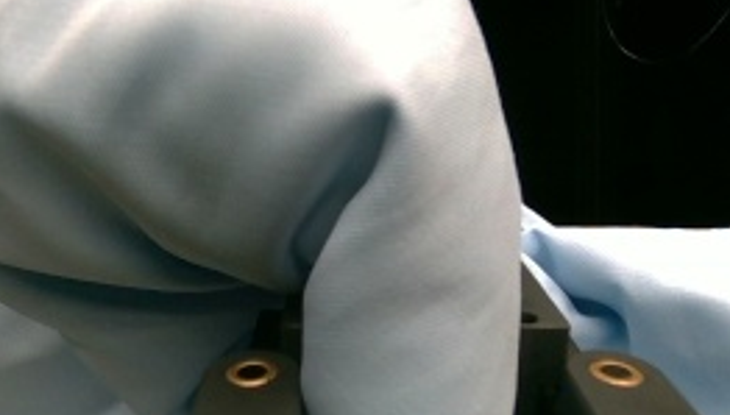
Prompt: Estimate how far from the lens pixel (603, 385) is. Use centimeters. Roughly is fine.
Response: 7cm

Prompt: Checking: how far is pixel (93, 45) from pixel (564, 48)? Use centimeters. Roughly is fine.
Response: 149cm

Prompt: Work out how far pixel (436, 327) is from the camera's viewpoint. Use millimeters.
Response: 68mm

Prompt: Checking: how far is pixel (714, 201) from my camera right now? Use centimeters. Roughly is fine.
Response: 126cm

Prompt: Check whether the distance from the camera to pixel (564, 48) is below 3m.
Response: Yep

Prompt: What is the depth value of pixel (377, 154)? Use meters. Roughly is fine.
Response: 0.07m

